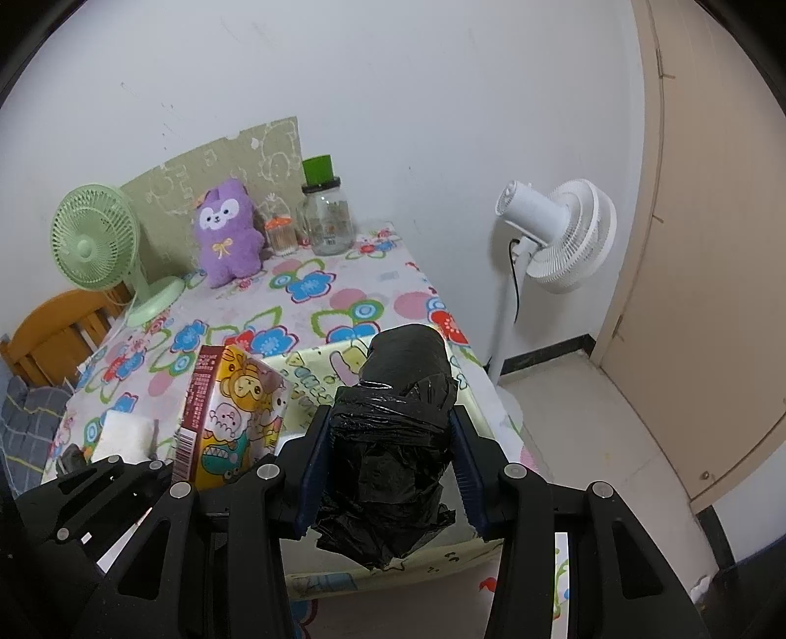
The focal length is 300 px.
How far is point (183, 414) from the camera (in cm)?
10.0
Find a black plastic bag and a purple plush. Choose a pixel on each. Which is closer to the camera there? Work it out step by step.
Black plastic bag: pixel (380, 508), depth: about 8.8 cm
Purple plush: pixel (230, 243), depth: about 49.4 cm
Compare the depths: 8.8 < 49.4
Closer: black plastic bag
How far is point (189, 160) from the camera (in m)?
0.462
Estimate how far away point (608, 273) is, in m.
0.908
